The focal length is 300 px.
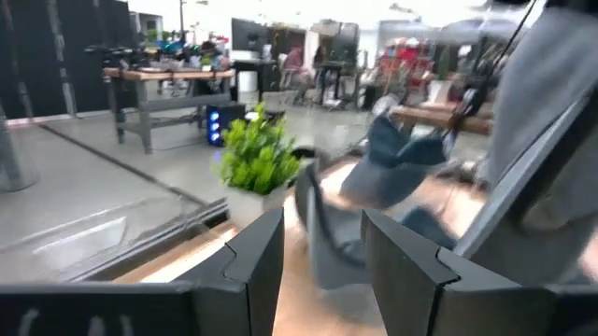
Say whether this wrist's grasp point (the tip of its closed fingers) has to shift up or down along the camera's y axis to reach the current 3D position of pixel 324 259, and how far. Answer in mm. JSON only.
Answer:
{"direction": "down", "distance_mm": 83}

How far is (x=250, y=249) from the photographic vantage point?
0.235ft

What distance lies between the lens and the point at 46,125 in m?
3.963

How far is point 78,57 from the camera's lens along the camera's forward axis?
3849 mm

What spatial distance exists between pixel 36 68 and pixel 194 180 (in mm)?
2772

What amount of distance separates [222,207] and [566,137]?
0.418m

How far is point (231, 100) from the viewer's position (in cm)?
400.7

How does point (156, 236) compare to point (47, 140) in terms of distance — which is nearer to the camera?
point (156, 236)

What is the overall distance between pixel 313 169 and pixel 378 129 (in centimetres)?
25.8

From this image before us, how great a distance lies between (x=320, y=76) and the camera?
5144 mm

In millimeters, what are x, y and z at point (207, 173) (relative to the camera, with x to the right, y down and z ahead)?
(-890, 24, 2890)

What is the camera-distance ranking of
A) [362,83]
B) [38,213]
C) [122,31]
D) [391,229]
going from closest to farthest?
[391,229], [38,213], [122,31], [362,83]

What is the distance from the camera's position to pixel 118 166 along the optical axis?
287.8 cm

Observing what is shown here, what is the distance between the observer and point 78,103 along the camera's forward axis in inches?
158.27

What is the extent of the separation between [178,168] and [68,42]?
245.9 centimetres

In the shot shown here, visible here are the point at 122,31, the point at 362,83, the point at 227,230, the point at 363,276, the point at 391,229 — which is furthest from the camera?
the point at 362,83

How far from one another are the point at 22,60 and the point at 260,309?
493.3cm

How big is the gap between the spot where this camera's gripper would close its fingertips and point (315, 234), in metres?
0.240

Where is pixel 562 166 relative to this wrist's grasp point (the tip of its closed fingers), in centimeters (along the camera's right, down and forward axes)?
(14.0, -2.1, 6.2)

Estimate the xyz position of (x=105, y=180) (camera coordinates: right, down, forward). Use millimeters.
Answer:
(-1676, 86, 2566)

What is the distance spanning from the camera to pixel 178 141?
3.671 metres

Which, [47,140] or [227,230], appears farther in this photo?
[47,140]

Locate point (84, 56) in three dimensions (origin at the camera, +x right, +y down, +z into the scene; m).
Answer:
(-2.809, -1.482, 3.882)

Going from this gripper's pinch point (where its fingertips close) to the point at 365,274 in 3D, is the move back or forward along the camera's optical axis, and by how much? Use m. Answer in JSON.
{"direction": "forward", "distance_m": 0.256}

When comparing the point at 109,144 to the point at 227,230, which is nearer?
the point at 227,230

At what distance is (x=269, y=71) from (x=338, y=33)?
1.342 metres

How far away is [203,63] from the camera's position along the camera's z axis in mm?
3615
